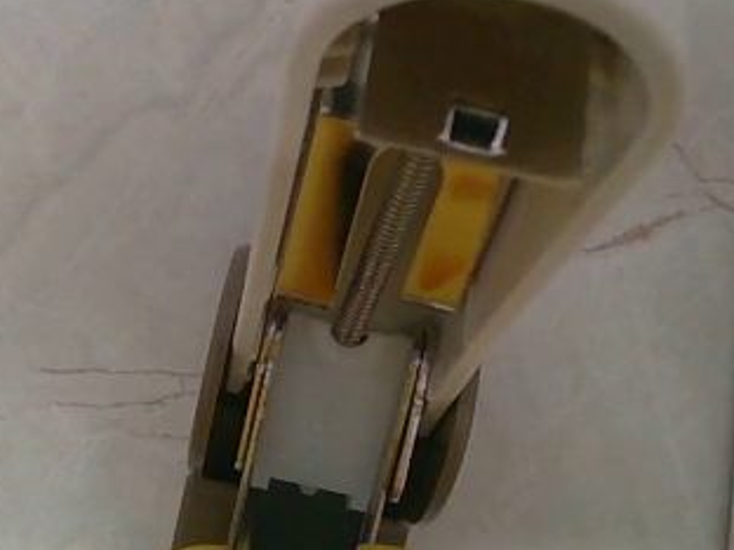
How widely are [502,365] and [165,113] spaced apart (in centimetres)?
5.2

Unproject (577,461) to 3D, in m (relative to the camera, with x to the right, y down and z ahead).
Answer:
(0.026, 0.024, 0.121)

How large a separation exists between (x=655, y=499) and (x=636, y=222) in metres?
0.04

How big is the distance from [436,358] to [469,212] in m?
0.02

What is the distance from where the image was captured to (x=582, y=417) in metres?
0.12

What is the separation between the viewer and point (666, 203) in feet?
0.39

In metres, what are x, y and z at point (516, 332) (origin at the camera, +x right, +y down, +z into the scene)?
(0.018, 0.007, 0.118)

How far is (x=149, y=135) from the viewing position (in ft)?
0.37

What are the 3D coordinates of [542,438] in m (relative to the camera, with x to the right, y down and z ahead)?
(0.022, 0.021, 0.120)

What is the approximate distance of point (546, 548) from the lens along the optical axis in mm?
122

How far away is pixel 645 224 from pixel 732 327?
0.056 ft

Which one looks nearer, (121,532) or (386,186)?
(386,186)

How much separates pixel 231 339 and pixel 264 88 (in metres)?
0.03

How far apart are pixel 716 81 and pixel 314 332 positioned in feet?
0.20

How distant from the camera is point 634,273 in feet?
0.39

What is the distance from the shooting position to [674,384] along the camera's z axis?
121 millimetres

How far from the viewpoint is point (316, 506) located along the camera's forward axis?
3.84 inches

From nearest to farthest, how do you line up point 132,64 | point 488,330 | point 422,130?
1. point 422,130
2. point 488,330
3. point 132,64

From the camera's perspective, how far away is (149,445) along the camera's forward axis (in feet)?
0.38

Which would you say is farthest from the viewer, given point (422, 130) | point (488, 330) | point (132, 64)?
point (132, 64)

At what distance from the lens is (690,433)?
12.1 cm

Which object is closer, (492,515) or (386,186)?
(386,186)

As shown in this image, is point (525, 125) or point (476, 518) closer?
point (525, 125)
